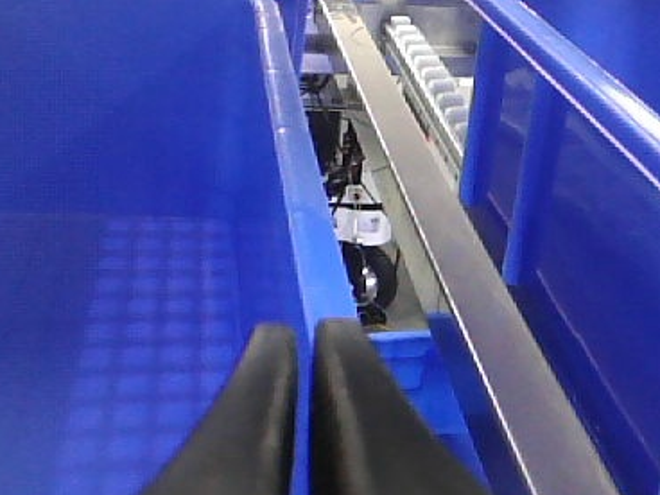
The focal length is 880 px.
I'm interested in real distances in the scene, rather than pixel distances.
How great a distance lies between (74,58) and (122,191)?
0.307 ft

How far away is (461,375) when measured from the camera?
0.44 m

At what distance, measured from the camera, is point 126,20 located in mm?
520

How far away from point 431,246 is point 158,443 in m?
0.19

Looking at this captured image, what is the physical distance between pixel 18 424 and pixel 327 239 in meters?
0.20

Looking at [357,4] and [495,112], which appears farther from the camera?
[357,4]

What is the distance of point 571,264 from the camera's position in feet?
1.58

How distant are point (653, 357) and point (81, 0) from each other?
0.36 m

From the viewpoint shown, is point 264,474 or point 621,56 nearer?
point 264,474

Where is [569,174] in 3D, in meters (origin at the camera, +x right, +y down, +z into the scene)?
(0.127, -0.039, 0.474)

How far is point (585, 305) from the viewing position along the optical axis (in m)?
0.47

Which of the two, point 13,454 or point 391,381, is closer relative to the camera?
point 391,381

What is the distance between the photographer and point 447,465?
0.279ft

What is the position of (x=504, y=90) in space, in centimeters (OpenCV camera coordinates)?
(11.0, -9.9, 55.3)

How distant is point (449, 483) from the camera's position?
3.21 inches

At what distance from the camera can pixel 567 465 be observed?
372mm

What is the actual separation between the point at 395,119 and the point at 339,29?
0.28 meters

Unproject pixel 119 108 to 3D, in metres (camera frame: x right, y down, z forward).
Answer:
(-0.132, -0.087, 0.548)

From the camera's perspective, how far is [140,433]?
41.6 cm

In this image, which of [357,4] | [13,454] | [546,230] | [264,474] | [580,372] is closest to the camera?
[264,474]

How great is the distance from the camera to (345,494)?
0.09 meters

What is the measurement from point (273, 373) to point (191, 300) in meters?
0.42

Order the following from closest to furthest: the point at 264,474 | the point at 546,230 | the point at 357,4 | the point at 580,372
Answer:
the point at 264,474 → the point at 580,372 → the point at 546,230 → the point at 357,4
